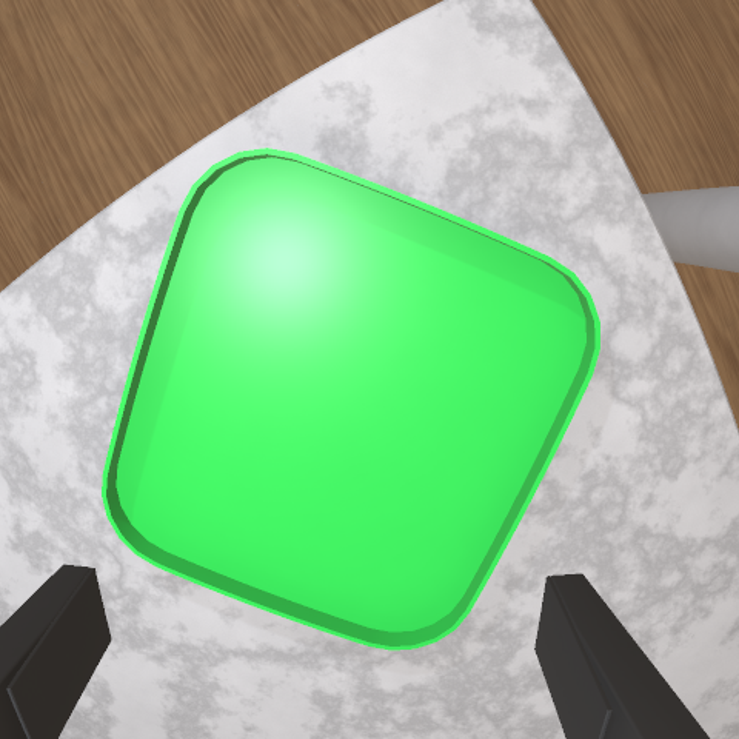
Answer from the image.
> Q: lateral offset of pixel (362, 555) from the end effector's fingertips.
0.6 centimetres right
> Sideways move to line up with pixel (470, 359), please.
6.7 centimetres right
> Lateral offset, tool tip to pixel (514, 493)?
9.8 centimetres right
